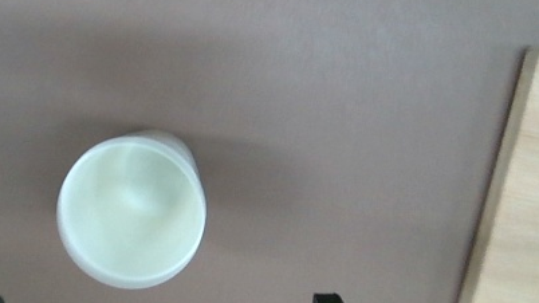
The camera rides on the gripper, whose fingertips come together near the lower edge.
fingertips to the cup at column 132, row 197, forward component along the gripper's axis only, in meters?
0.18m
